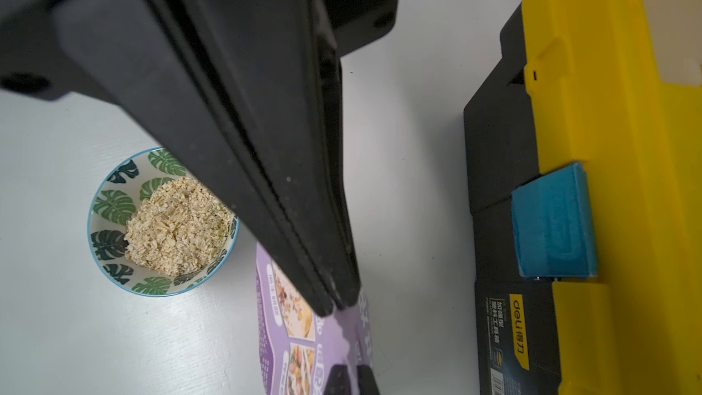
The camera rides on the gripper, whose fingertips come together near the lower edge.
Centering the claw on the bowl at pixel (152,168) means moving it 7.3 inches left and 0.6 inches up.
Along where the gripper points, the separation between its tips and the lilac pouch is 1.1 inches.
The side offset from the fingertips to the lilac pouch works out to 0.8 inches left.
